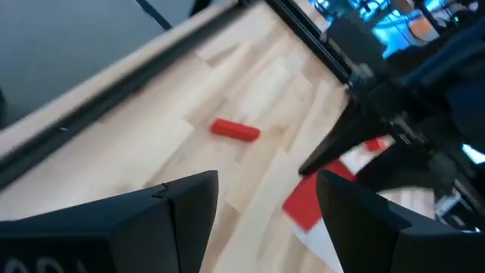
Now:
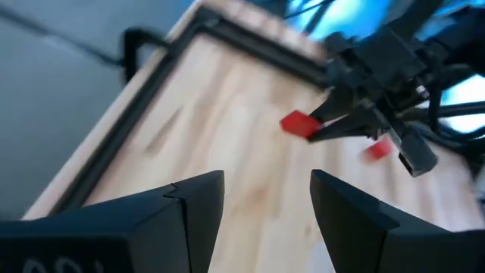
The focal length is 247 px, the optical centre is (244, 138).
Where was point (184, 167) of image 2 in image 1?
[232, 85]
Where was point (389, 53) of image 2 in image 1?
moved
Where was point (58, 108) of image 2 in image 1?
[90, 34]
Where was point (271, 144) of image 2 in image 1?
[297, 101]
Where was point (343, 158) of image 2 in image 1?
hidden
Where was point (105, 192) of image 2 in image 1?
[174, 74]
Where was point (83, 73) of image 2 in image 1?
[122, 12]
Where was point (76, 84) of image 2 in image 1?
[112, 19]
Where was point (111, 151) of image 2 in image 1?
[186, 48]
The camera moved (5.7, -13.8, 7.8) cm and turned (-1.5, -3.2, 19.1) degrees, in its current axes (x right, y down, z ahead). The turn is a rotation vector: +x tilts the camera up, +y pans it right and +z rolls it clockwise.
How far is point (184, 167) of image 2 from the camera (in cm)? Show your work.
In image 1: (232, 85)
Lens distortion: small
Corrected for the turn = (232, 85) rotated by (1.5, 3.2, -19.1) degrees = (228, 83)
Shift in y = 83 - 167 = -84 px
Pixels from centre = 83 - 138 = -55 px
Depth = (focal length * move down - pixels from centre * move ahead) / shift = (247 * (-13.8) - (-55) * 7.8) / (-84) = (-3408.6 - (-429)) / (-84) = -2979.6 / (-84) = 35.5 cm
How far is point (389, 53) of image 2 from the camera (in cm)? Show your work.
In image 1: it moved, so can't triangulate
Estimated depth ≈ 21.7 cm
